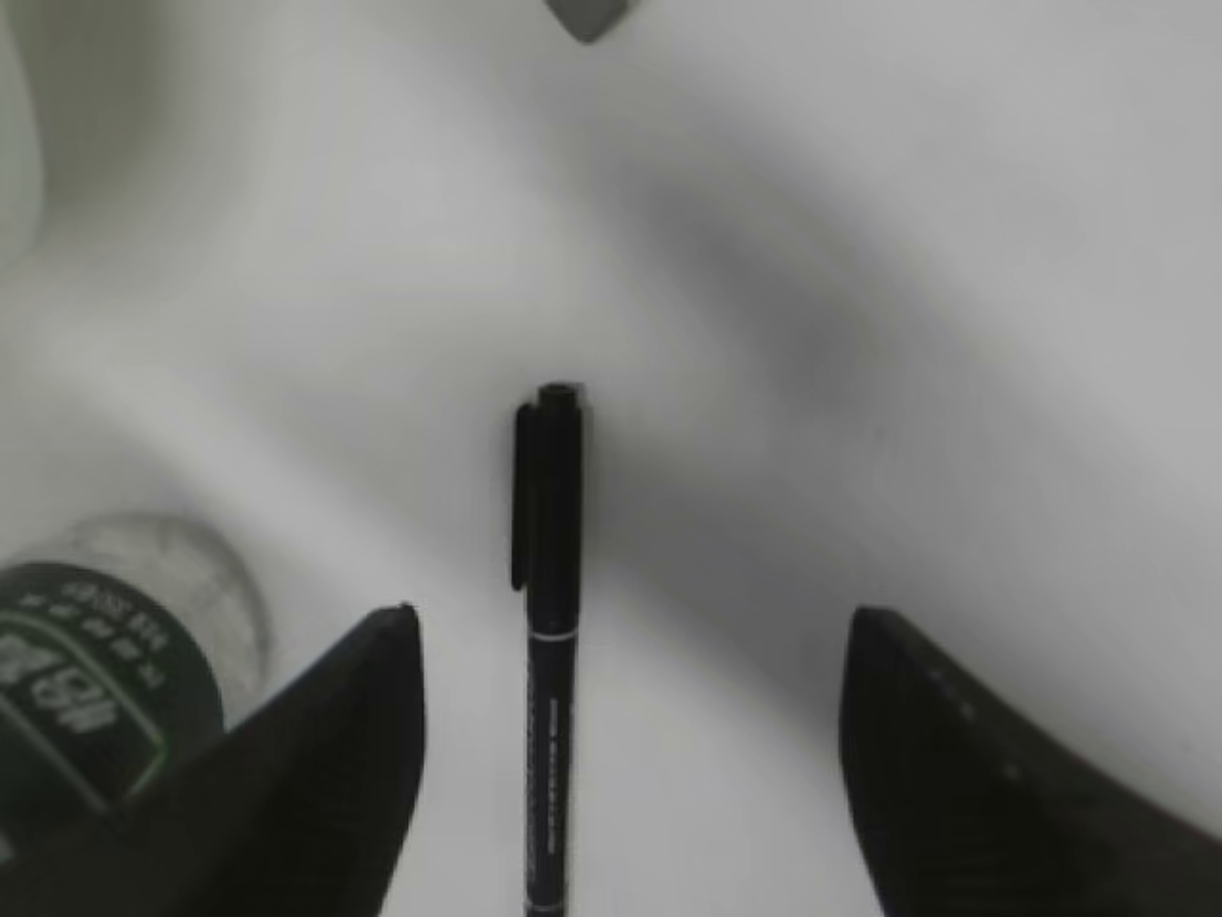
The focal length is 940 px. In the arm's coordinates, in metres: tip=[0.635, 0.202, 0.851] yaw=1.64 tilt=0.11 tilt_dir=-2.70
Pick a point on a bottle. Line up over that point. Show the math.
Bottle: pixel (105, 660)
Going straight down, the gripper lands at: (641, 499)
Gap right in the image ~ -0.085 m
Gap up in the image ~ -0.011 m
Image right, in the arm's axes = (cos(yaw), sin(yaw)) = (cos(1.64), sin(1.64)) = (-0.069, 0.998)
Image up, in the arm's axes = (-sin(yaw), cos(yaw)) = (-0.998, -0.069)
Move = gap right * image right + gap up * image up = -0.085 * (-0.069, 0.998) + (-0.011) * (-0.998, -0.069) = (0.017, -0.084) m
Target = tip + move = (0.635, 0.202) + (0.017, -0.084) = (0.652, 0.118) m
Length of the move = sqrt(0.017**2 + (-0.084)**2) = 0.086 m
Lined up before moving (within 0.02 m)? 0.086 >= 0.02, so no
